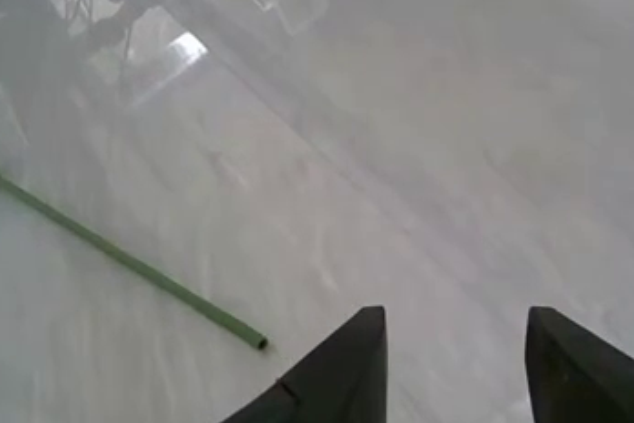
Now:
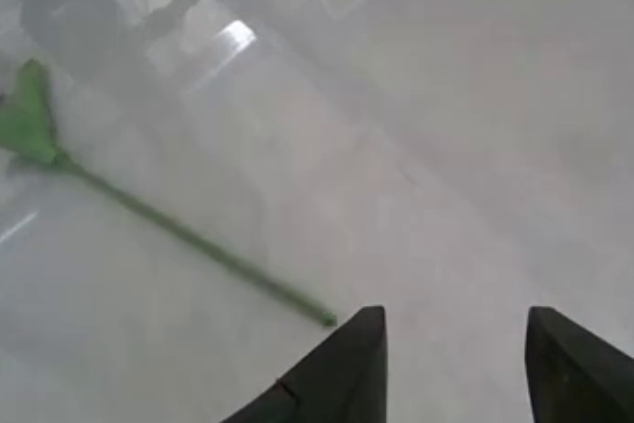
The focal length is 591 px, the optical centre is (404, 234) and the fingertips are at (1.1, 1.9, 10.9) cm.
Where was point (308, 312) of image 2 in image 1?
[242, 335]
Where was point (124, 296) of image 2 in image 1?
[54, 316]
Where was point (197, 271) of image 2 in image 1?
[129, 291]
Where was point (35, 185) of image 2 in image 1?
out of view
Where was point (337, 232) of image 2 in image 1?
[279, 250]
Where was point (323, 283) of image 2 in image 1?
[262, 303]
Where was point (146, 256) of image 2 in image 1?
[77, 275]
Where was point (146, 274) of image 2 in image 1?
[77, 293]
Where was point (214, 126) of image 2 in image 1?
[158, 140]
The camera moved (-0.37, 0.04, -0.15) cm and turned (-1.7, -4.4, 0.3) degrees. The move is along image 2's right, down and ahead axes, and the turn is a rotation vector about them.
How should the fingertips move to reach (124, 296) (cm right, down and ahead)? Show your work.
In image 1: (54, 316)
Lens distortion: small, but the point shifts too little to triangulate reliably
Depth by eye ≈ 21.8 cm
Right of the camera = (x − centre x) × depth ÷ focal length = (124 − 404) × 21.8 ÷ 591 = -10.3 cm
Down from the camera = (y − centre y) × depth ÷ focal length = (296 − 234) × 21.8 ÷ 591 = 2.3 cm
Offset = (right, down, depth) − fingertips = (-10.3, 2.3, 21.8) − (1.1, 1.9, 10.9) = (-11.4, 0.4, 10.9) cm
Between the fingers? no
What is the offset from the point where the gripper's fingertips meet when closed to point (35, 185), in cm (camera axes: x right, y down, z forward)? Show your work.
In image 1: out of view, so can't triangulate
Depth by eye ≈ 27.8 cm
Right of the camera ≈ -17.5 cm
Down from the camera ≈ -2.4 cm
Offset = (right, down, depth) − fingertips = (-17.5, -2.4, 27.8) − (1.1, 1.9, 10.9) = (-18.6, -4.3, 16.9) cm
Between the fingers? no
